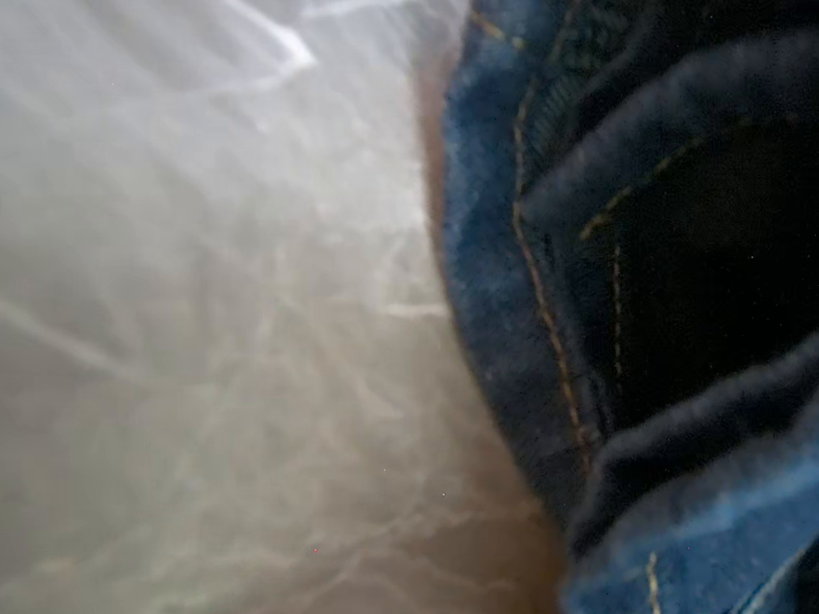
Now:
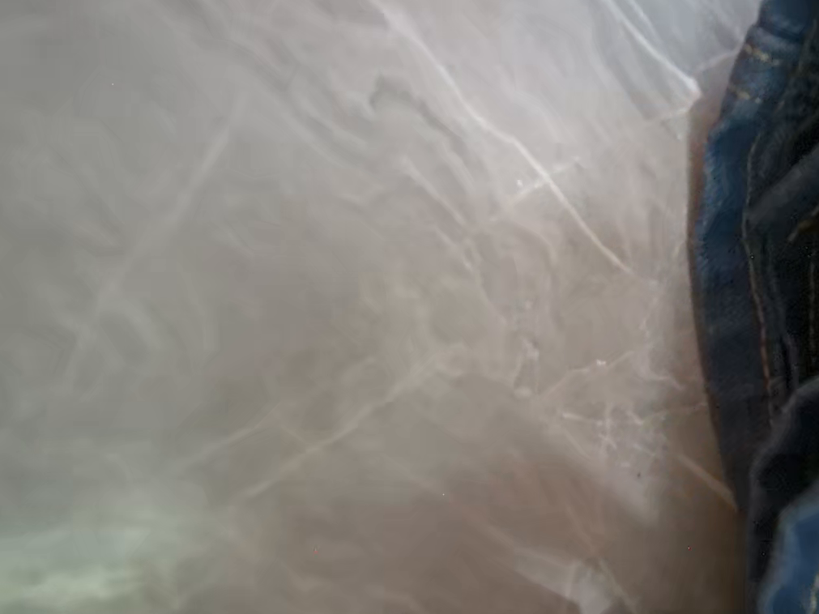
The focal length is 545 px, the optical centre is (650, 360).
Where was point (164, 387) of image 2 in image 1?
out of view
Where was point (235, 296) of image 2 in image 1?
out of view
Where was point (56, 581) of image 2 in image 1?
out of view
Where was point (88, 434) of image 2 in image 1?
out of view
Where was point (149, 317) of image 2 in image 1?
out of view
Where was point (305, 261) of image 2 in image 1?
out of view
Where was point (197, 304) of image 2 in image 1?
out of view
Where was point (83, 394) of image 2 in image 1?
out of view
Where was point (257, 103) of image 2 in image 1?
out of view
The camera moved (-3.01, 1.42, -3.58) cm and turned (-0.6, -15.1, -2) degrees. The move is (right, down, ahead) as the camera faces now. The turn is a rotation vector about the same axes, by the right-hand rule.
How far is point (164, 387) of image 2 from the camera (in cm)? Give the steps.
Match in image 1: out of view, so can't triangulate
Estimated depth ≈ 6.6 cm
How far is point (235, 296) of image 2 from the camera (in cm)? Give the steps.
Match in image 1: out of view, so can't triangulate
Estimated depth ≈ 6.9 cm
